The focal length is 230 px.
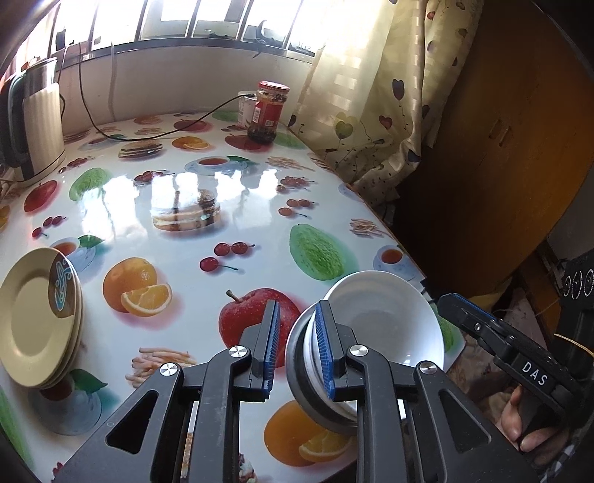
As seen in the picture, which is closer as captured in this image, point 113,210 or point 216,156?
point 113,210

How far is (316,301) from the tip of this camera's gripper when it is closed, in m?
0.119

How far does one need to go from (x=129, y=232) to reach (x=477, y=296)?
3.796 feet

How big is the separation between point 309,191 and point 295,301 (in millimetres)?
210

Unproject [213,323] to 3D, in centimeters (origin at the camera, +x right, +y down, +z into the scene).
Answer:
(-7.6, 6.9, 19.5)

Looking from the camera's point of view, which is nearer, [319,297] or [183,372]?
[183,372]

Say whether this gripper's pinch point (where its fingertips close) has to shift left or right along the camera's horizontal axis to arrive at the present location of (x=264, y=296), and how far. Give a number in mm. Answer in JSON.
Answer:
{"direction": "left", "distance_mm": 32}

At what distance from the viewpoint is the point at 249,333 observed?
9.1 cm

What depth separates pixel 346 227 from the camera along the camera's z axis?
347mm

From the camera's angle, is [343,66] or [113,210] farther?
[343,66]

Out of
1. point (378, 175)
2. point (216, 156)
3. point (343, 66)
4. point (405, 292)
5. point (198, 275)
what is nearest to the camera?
point (405, 292)

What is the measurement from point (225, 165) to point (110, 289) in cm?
27.6

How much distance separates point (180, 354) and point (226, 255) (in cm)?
12.2

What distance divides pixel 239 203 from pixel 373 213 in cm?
23.9

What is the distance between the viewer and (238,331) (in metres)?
0.198

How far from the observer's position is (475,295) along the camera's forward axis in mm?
762

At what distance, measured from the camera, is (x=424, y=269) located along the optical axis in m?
0.966

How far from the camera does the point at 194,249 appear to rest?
240 mm

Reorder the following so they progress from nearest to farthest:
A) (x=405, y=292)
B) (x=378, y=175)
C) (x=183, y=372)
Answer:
(x=183, y=372) < (x=405, y=292) < (x=378, y=175)

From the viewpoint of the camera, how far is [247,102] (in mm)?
438

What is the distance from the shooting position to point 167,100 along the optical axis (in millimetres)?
445

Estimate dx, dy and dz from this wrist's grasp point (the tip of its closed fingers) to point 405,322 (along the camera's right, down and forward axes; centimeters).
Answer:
(8.8, 2.4, 2.9)

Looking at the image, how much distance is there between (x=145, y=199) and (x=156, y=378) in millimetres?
284

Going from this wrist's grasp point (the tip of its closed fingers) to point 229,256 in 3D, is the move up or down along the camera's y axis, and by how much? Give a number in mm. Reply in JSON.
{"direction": "up", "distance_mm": 27}

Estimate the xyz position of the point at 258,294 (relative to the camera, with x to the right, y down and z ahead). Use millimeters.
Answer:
(-38, 47, 229)

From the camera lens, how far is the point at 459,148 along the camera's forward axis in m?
0.708

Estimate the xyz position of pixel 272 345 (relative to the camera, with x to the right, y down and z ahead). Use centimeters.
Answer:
(-0.9, 3.8, 8.4)
